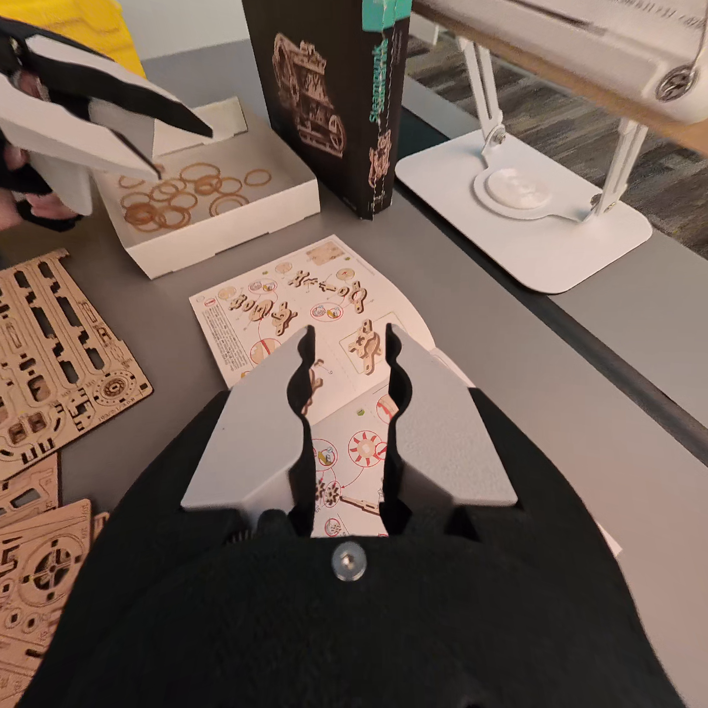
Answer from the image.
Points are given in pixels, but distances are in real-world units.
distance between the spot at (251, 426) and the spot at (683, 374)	0.298 m
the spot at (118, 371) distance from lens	0.208 m
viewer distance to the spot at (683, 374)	0.215 m
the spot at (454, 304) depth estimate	0.244 m
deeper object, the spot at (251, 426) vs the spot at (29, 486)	The spot at (29, 486)
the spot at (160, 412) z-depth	0.199 m
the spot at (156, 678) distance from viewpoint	0.039 m
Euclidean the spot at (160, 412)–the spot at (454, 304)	0.232 m
